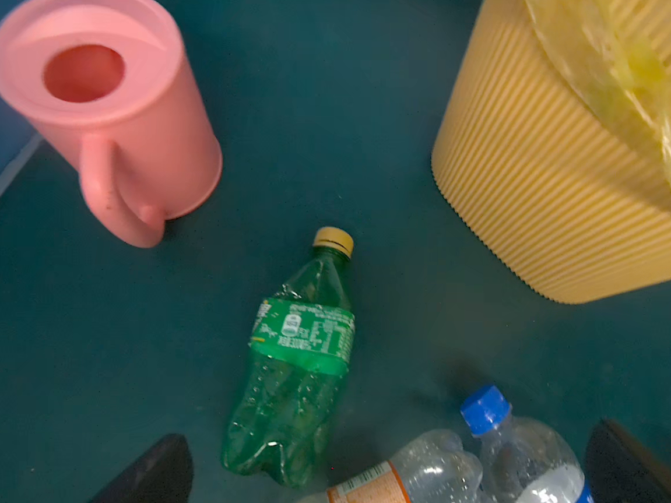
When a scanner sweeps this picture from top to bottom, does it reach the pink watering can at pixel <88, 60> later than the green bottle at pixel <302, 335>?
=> No
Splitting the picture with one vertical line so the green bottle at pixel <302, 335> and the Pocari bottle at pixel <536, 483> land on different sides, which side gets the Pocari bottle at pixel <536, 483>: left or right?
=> Right
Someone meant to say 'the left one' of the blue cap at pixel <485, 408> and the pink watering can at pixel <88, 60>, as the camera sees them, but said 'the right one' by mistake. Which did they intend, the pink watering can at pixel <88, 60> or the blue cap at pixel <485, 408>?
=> The pink watering can
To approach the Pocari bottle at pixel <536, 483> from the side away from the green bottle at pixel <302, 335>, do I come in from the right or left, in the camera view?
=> Right
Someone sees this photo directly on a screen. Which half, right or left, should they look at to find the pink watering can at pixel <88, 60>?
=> Left
